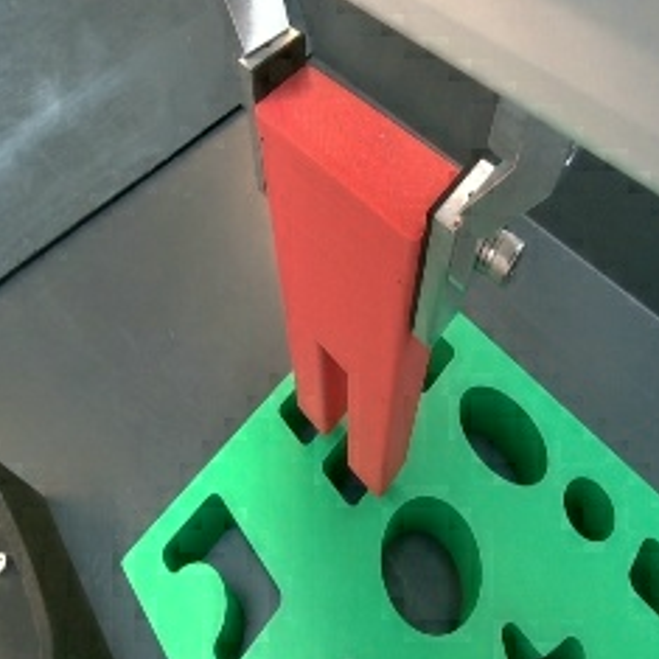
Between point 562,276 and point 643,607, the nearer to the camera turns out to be point 643,607.
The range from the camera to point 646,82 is 0.061 m.
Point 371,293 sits 0.131 m from the camera.
